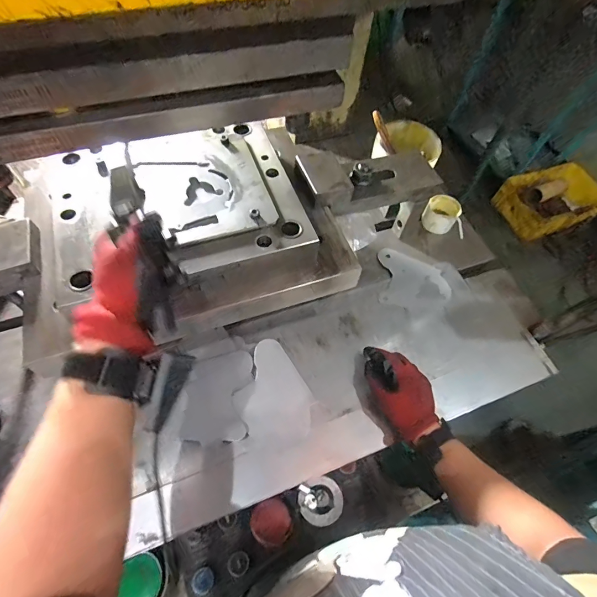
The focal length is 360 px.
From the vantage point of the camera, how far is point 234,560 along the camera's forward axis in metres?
0.514

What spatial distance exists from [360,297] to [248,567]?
0.455 m

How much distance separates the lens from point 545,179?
2.370m

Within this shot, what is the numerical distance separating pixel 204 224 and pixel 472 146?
225.4 centimetres

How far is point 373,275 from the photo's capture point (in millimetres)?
694

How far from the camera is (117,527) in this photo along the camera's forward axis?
261 millimetres

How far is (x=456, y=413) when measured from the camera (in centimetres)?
56.8

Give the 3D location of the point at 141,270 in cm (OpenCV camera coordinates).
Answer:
(-13.9, -2.5, 31.7)

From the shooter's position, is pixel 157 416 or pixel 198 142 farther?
pixel 198 142

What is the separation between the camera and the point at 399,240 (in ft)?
2.414

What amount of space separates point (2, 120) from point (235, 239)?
260 mm

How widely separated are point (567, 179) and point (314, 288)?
255.1 centimetres

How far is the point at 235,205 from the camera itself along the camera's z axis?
49.3 cm

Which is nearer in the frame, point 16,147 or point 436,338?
point 16,147

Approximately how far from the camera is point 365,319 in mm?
643

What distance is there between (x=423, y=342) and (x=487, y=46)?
2257 millimetres

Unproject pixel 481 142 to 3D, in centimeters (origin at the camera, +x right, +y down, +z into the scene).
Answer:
(109.0, -92.8, 213.7)

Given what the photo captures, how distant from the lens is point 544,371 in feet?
2.046

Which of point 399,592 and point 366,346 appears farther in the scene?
point 366,346

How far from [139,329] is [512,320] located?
0.654 meters

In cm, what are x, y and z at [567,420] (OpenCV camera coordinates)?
(127.7, 58.1, 170.1)

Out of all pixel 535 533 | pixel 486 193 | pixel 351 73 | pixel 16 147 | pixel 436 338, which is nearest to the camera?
pixel 16 147

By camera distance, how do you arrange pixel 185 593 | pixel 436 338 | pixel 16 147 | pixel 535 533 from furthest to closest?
pixel 436 338 → pixel 185 593 → pixel 535 533 → pixel 16 147
